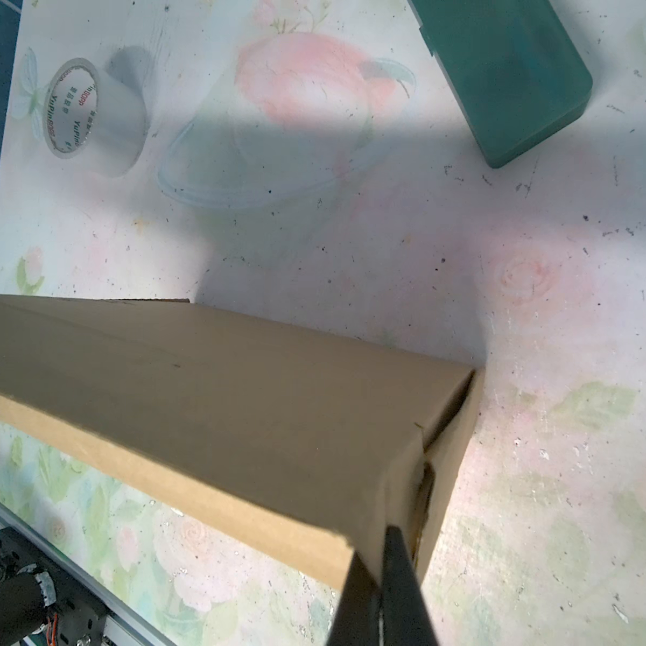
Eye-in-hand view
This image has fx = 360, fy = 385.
If the dark green block near [501, 46] were mistakenly moved to exactly where the tape roll near [96, 119] is, would it shift to the right or left?
A) left
B) right
=> A
Seen from the camera, does reaching the tape roll near [96, 119] from its right put the hand between the dark green block near [501, 46] and the tape roll near [96, 119]?
A) no
B) yes
=> B
Subtracting the camera distance of the dark green block near [501, 46] from that of the tape roll near [96, 119], is the result positive or negative?
A) positive
B) negative
=> A
Lowering the maximum range of a depth filter until one of the tape roll near [96, 119] or the dark green block near [501, 46] is dropped, which goes first?
A) the tape roll
B) the dark green block
=> A
